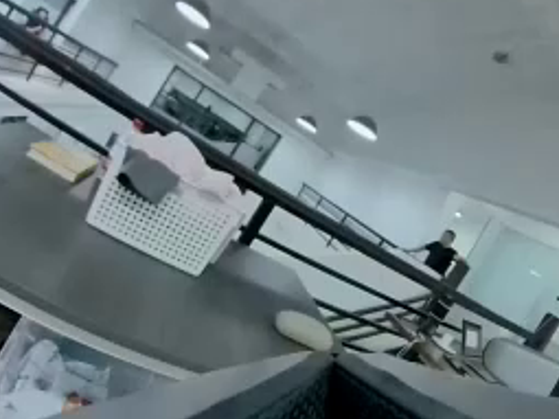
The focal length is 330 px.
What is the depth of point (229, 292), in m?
0.833
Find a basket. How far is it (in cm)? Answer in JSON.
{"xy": [185, 229], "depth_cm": 75.5}
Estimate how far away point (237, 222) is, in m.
0.804
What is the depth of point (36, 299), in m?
0.388
